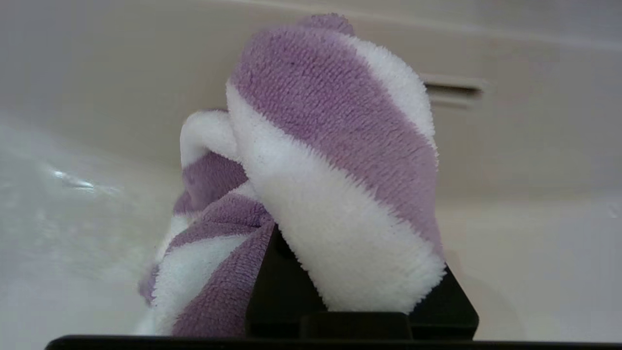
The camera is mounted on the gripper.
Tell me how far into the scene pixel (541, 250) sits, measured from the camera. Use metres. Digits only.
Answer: 0.217
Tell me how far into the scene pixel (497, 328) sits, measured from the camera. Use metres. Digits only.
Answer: 0.199
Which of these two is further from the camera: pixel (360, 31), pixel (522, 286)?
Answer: pixel (522, 286)
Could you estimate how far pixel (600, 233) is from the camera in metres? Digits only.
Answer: 0.218
